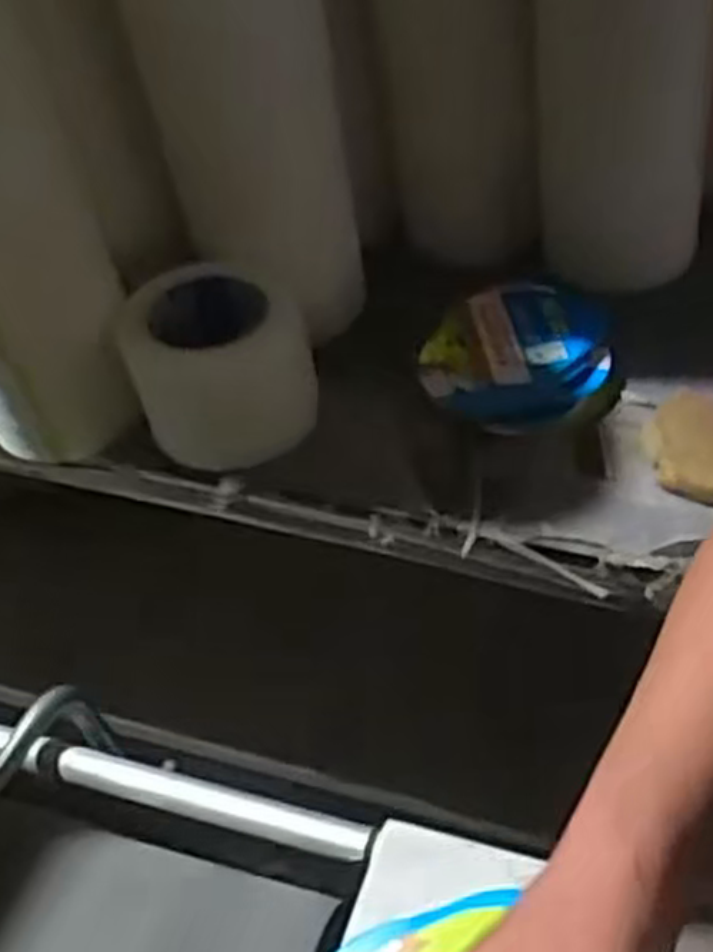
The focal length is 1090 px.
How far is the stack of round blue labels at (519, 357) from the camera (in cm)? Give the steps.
Edges: (417, 356), (615, 356)
Real size ≈ 15.6 cm
Size in pixels = 615 − 417 = 198 px
Depth = focal length × real size ÷ size in pixels = 1090 × 15.6 ÷ 198 = 85.9 cm
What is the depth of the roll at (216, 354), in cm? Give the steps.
Edges: (213, 262), (213, 471)
Real size ≈ 16.0 cm
Size in pixels = 471 − 262 = 209 px
Depth = focal length × real size ÷ size in pixels = 1090 × 16.0 ÷ 209 = 83.4 cm
